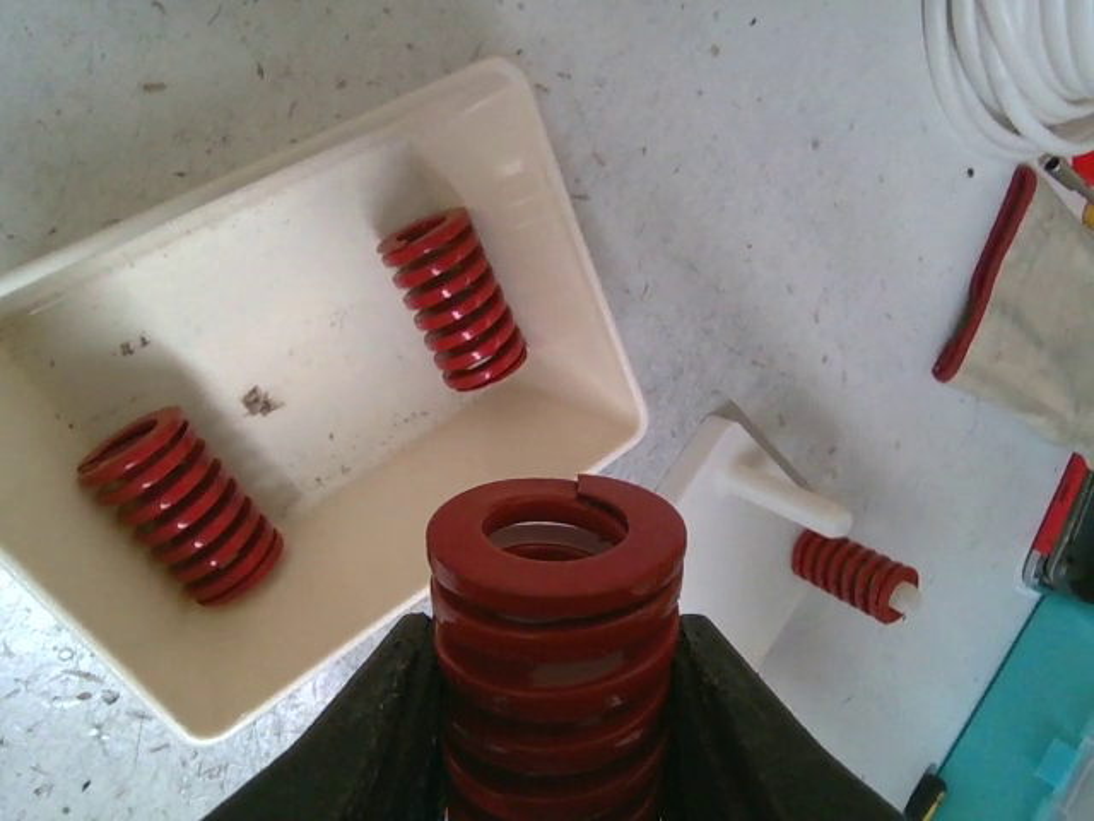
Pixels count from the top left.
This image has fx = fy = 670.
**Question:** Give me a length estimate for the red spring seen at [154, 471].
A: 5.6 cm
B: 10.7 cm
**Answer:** A

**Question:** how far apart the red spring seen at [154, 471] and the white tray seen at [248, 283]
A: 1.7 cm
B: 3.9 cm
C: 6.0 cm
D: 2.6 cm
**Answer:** C

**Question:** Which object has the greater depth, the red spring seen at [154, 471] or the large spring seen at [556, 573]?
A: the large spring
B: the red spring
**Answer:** B

